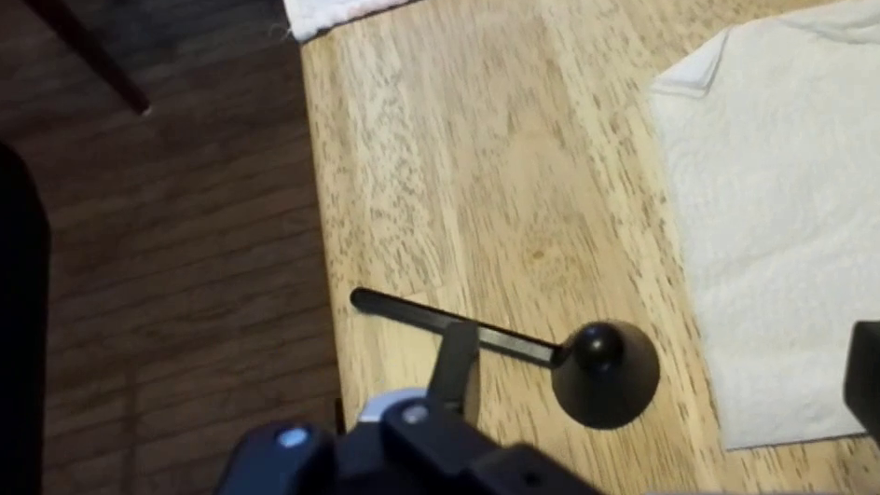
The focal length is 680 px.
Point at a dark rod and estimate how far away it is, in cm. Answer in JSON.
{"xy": [373, 301], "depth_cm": 24.0}
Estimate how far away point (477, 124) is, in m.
0.270
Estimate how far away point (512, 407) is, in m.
0.221
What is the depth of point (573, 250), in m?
0.241
